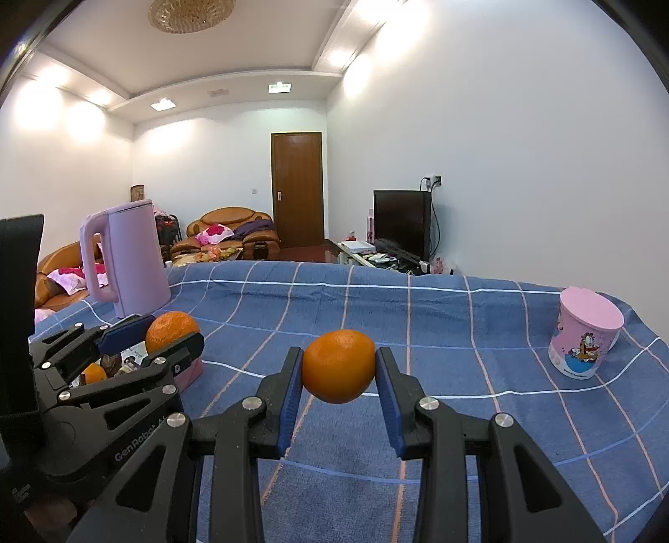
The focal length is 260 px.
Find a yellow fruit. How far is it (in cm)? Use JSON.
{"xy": [340, 362], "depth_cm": 10.6}
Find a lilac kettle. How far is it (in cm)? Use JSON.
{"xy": [138, 287], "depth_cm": 37.5}
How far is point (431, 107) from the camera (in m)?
1.326
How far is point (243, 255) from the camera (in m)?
3.000
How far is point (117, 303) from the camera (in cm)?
35.7
